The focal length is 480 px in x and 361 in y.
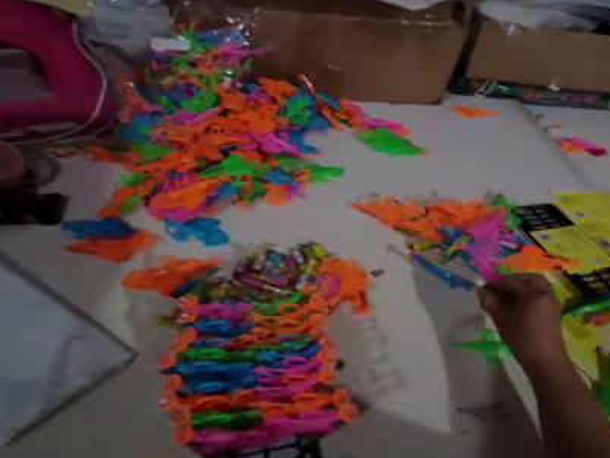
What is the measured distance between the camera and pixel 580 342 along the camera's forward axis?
0.508 metres

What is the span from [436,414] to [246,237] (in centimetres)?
34.7

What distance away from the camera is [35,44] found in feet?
2.206

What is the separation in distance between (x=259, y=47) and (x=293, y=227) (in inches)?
15.44

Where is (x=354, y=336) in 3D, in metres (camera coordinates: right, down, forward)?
(0.055, 0.150, 0.530)

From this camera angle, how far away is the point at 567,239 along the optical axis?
617 mm

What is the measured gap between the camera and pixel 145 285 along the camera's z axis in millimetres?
581

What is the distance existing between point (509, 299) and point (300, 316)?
0.200m

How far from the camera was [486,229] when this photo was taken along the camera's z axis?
1.901 feet

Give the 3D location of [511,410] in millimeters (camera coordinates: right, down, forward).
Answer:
(201, 234, 462)

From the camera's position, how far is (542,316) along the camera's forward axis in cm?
41.9

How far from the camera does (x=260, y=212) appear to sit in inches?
26.80

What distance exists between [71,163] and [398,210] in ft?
1.553

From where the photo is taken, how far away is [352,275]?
0.569 m

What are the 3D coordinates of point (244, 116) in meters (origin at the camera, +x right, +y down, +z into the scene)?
(-0.085, -0.218, 0.719)

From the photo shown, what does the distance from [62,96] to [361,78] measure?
1.556 feet

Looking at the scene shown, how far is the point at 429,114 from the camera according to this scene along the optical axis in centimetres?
87.9
